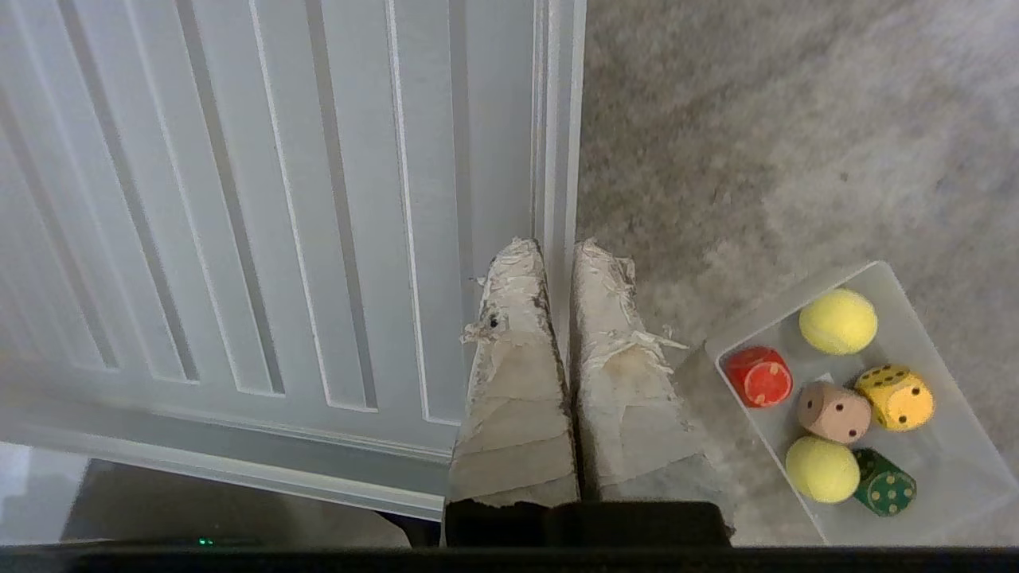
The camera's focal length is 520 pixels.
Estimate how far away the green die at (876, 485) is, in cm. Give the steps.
Real size ≈ 4.9 cm
Edges: (864, 504), (892, 463)
Size in the image = √((892 - 864)² + (504 - 463)²) = 50 px
Distance from the camera = focal length · real size / size in the image = 520 · 4.9 / 50 = 51.0 cm
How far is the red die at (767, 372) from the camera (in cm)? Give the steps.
Real size ≈ 5.2 cm
Edges: (736, 388), (785, 364)
Size in the image = √((785 - 736)² + (388 - 364)²) = 55 px
Distance from the camera = focal length · real size / size in the image = 520 · 5.2 / 55 = 49.2 cm
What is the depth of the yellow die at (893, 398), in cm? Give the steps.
Real size ≈ 5.2 cm
Edges: (873, 411), (922, 381)
Size in the image = √((922 - 873)² + (411 - 381)²) = 57 px
Distance from the camera = focal length · real size / size in the image = 520 · 5.2 / 57 = 47.4 cm
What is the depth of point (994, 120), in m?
0.506
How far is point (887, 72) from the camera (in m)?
0.504
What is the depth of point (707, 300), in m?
0.542
